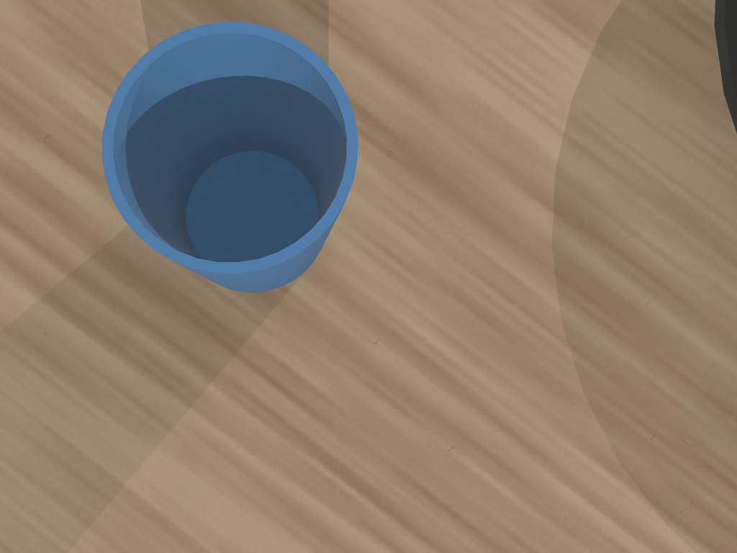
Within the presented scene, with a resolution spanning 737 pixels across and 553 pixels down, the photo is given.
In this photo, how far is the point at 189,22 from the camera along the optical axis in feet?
2.340

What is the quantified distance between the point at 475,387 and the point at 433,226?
53 millimetres

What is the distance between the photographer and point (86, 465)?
0.694m

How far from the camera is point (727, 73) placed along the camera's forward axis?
2.181 ft

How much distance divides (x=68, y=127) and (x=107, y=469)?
11.0 cm

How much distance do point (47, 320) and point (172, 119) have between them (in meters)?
0.094

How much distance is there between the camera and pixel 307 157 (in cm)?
67.9

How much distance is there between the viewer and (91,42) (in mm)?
712

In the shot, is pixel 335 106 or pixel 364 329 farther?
pixel 364 329

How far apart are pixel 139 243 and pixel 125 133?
104 millimetres

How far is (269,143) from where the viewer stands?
27.29 inches

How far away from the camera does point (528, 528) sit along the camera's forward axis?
69.1 cm

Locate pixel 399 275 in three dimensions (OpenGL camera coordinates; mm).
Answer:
(10, 0, -702)

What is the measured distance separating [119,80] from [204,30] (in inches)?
4.77

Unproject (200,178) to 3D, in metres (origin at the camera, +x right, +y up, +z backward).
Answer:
(-0.053, 0.031, -0.702)

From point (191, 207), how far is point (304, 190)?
0.036 metres

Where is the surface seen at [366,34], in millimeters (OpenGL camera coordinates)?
(-1, 78, -713)

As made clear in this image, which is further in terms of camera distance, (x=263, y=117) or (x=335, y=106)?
(x=263, y=117)

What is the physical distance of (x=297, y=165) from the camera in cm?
69.9

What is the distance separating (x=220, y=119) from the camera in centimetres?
66.6
